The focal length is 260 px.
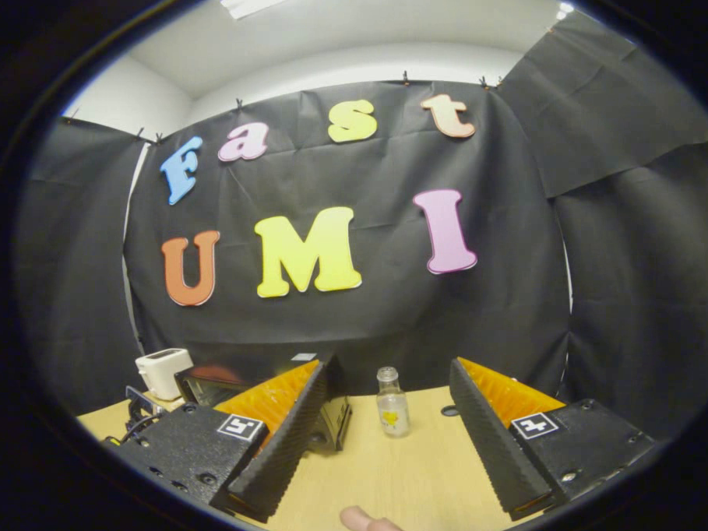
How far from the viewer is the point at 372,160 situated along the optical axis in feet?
2.64

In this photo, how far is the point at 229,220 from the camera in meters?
0.82

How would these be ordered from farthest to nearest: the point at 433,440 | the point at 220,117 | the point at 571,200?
1. the point at 220,117
2. the point at 571,200
3. the point at 433,440

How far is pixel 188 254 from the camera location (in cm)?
83.0

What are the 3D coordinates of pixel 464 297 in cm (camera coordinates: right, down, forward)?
(33.9, 11.1, 71.2)

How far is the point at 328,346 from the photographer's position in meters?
0.75

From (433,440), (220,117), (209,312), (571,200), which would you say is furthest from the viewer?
(220,117)

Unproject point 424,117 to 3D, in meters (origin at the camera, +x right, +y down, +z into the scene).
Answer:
(0.258, -0.668, 0.793)

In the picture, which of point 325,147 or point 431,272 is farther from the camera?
point 325,147

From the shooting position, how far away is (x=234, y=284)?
2.624 feet

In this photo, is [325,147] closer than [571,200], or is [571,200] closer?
[571,200]

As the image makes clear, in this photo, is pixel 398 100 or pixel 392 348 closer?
pixel 392 348

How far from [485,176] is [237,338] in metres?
1.08

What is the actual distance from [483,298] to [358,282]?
0.40 meters

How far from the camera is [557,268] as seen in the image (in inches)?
25.58

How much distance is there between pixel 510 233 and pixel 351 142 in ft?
2.21

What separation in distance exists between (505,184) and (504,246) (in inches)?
10.19

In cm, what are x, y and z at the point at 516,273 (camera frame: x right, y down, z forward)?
(52.5, 3.0, 69.1)

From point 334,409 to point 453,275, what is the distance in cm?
54.7

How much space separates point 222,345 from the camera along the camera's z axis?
0.78 m

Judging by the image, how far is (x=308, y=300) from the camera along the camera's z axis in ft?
2.56

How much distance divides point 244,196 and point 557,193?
1.13 m

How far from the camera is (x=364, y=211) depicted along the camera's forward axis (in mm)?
791
